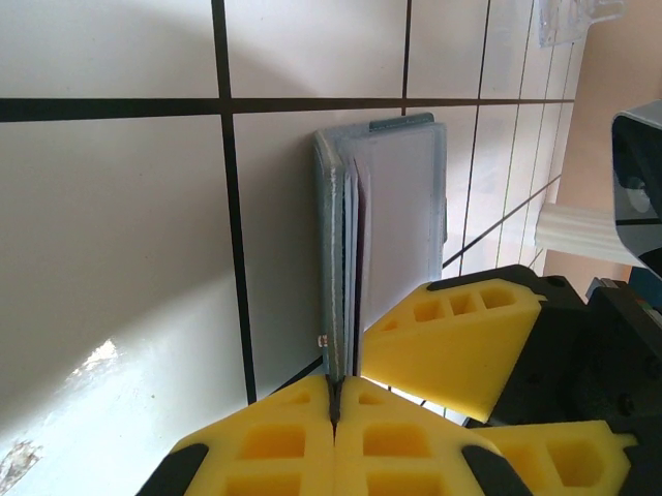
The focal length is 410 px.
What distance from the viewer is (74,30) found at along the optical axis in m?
0.076

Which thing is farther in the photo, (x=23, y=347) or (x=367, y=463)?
(x=23, y=347)

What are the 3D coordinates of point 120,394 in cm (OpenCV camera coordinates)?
(-5.1, 3.5, 9.9)

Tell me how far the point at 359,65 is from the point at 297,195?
0.183ft

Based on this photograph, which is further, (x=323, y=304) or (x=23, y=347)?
(x=323, y=304)

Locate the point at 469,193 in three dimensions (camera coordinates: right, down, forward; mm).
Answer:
(95, -38, 276)

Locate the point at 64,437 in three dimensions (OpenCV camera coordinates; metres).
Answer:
(-0.059, 0.042, 0.091)

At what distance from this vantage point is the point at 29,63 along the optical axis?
0.237 feet

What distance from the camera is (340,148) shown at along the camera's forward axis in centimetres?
14.3

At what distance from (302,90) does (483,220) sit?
23.1cm

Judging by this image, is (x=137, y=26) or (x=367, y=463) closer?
(x=367, y=463)

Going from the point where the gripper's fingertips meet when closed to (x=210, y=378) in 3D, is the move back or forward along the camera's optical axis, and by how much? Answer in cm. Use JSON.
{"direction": "forward", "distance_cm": 2.9}

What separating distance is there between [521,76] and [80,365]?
354 millimetres

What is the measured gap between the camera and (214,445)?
2.50 inches

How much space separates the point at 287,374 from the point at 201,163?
0.086 m

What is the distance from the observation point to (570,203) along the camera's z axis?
63.1 centimetres

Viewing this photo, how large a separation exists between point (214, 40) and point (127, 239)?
5.3 centimetres

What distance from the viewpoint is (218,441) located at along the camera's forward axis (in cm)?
6.5

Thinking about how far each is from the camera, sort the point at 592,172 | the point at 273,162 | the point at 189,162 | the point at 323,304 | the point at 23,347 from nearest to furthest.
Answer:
the point at 23,347, the point at 189,162, the point at 273,162, the point at 323,304, the point at 592,172

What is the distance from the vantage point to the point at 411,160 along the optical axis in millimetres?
183

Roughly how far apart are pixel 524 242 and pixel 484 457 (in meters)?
0.461

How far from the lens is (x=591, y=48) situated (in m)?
0.560

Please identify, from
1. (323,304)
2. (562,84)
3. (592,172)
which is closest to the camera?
(323,304)

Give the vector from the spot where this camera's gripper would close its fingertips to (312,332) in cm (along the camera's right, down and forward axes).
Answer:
(-0.8, -0.2, 6.8)

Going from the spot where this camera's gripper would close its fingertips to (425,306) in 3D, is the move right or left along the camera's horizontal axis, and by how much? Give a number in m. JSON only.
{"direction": "right", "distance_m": 0.034}

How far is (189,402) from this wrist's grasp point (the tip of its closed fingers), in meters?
0.049

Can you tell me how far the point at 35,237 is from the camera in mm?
78
